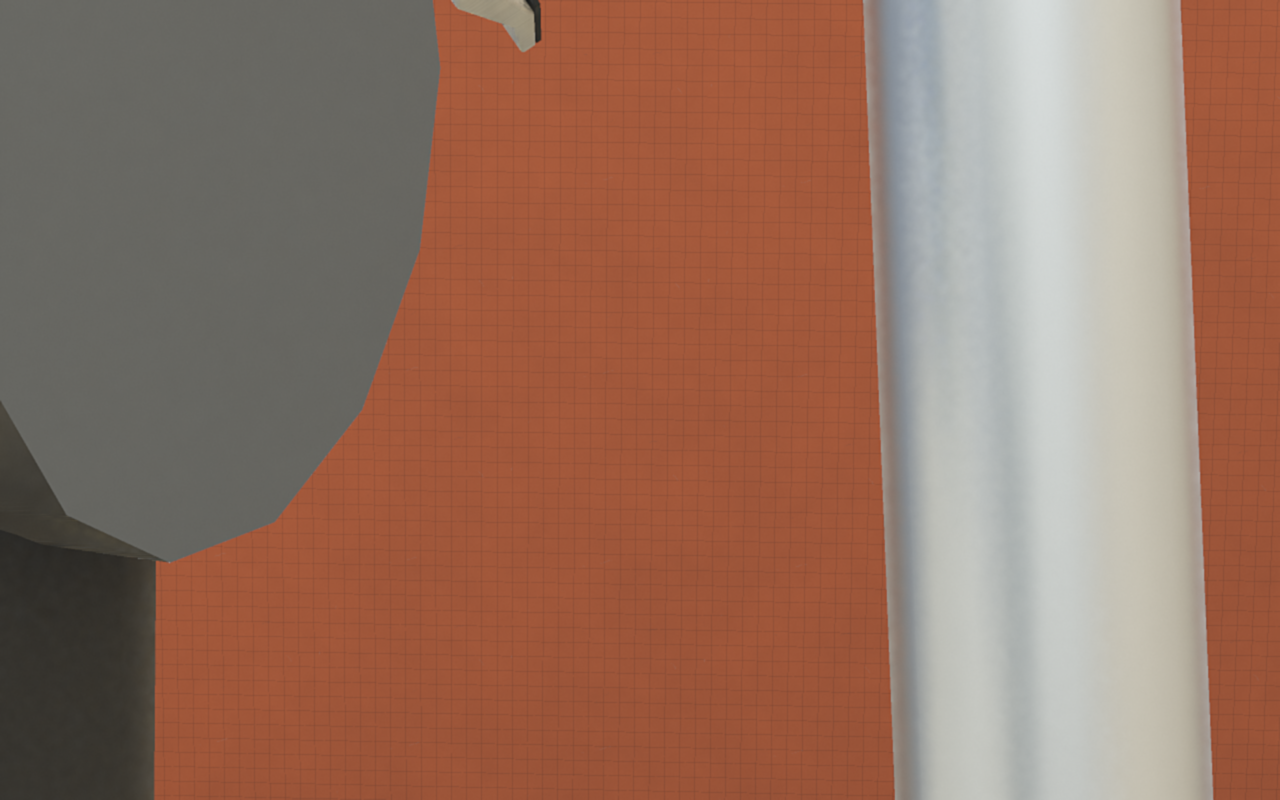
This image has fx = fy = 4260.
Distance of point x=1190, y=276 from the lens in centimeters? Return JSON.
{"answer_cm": 68.4}
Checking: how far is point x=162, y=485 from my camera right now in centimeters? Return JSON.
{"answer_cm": 33.7}
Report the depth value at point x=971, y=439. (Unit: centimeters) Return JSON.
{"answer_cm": 67.0}
